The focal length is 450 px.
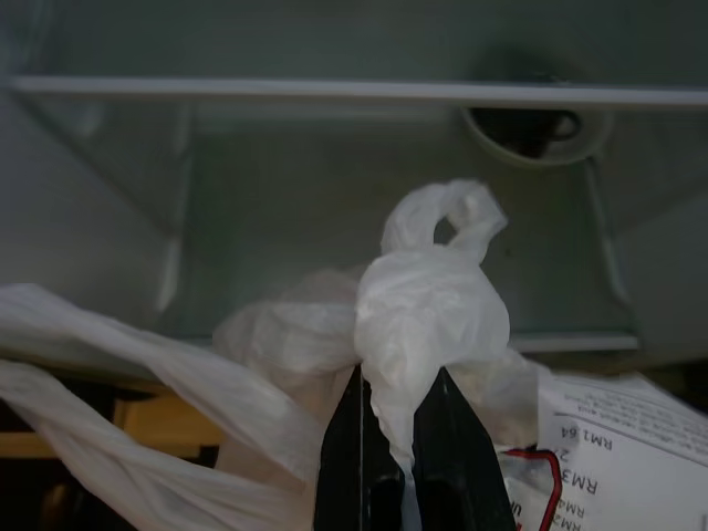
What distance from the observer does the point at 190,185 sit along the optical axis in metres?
0.439

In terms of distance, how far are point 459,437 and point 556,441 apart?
0.058m

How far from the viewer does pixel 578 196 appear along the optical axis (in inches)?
18.01

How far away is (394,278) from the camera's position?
3.65 inches

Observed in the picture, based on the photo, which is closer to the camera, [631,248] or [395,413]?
[395,413]

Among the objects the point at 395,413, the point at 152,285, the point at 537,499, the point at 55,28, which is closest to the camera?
the point at 395,413

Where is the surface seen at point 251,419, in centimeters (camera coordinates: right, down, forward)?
(-2.5, 3.9, 10.9)

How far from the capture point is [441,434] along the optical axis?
0.073 metres

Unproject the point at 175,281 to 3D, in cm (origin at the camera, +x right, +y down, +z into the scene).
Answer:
(-16.6, 2.0, 41.5)

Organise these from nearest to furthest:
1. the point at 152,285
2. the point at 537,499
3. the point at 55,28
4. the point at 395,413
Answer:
the point at 395,413
the point at 537,499
the point at 55,28
the point at 152,285

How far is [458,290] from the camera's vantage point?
96mm

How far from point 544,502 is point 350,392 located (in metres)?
0.067

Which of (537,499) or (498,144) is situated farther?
(498,144)

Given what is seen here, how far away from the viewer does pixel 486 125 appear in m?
0.446

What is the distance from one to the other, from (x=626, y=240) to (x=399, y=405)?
0.420 metres

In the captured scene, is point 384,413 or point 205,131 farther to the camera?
point 205,131

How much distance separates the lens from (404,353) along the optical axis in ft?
0.262

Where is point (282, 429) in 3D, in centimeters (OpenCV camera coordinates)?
(-1.7, 4.1, 10.8)

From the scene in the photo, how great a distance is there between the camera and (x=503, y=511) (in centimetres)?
6.6

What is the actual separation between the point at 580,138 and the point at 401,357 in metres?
0.439

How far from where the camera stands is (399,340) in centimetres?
8.1

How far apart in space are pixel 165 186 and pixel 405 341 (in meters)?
0.390

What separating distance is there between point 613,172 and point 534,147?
0.249 ft
